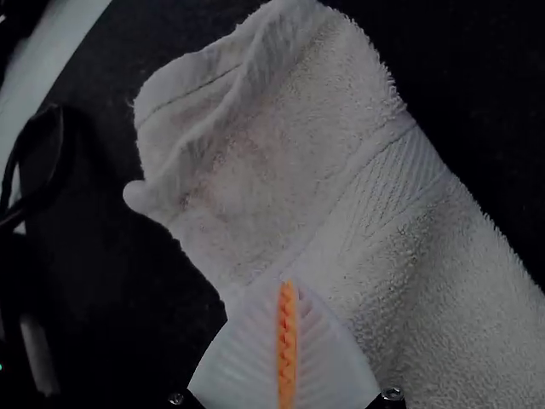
<question>How far into the scene is the point at (62, 273), counting from the camera?</question>
<answer>Approx. 32.4 cm</answer>
<question>Using depth, how far is the point at (163, 156) from the point at (453, 271)?</question>
<answer>Approx. 10.4 cm</answer>
<question>Can you tell how far the point at (280, 158) is from the camera?</question>
<answer>Approx. 14.9 cm</answer>
<question>distance from camera to the point at (163, 156)?</question>
<answer>Approx. 15.6 cm</answer>
<question>Calculate the distance from the point at (280, 158) to the point at (388, 365).</question>
<answer>Approx. 7.2 cm</answer>
<question>Which sits further from the lens, the point at (225, 152) or the point at (388, 365)?</question>
<answer>The point at (225, 152)</answer>
